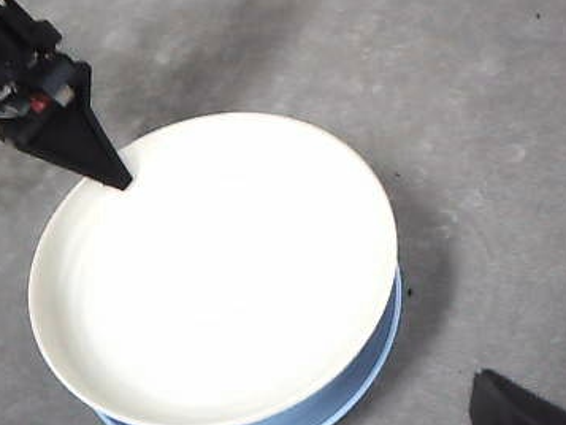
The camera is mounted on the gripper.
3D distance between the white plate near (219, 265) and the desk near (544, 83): 0.25 m.
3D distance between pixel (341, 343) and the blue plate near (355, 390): 0.03 m.
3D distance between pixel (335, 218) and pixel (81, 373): 0.16 m.
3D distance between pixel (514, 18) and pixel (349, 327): 0.30 m.
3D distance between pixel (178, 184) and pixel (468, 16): 0.26 m.
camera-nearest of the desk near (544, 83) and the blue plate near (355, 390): The blue plate.
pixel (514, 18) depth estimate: 0.54 m.
